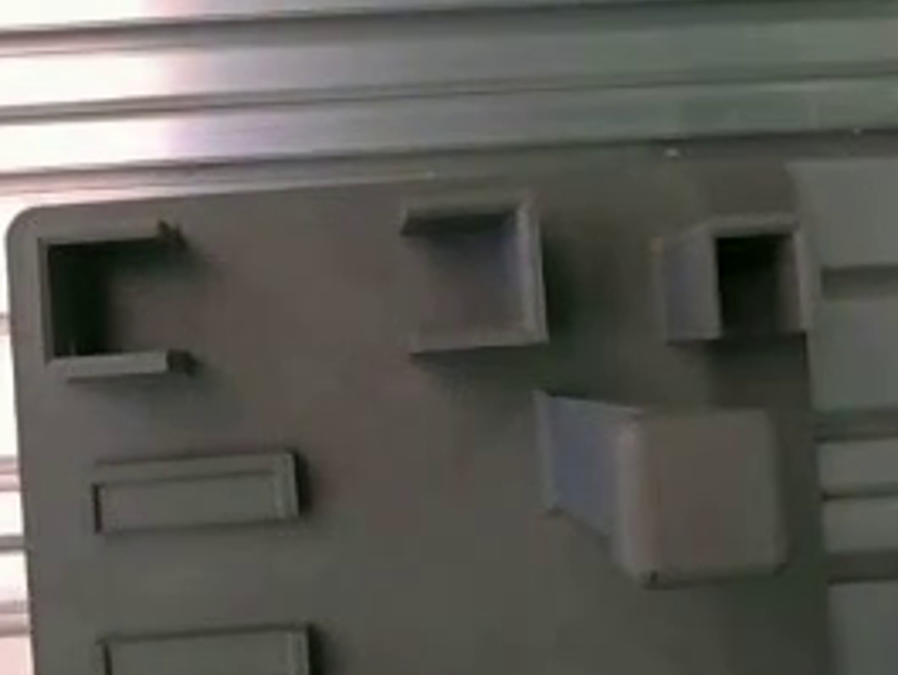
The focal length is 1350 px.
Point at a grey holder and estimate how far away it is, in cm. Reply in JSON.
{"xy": [679, 486], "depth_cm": 22.9}
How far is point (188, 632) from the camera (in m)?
0.36
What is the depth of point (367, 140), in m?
0.37
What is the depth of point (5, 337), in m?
0.37
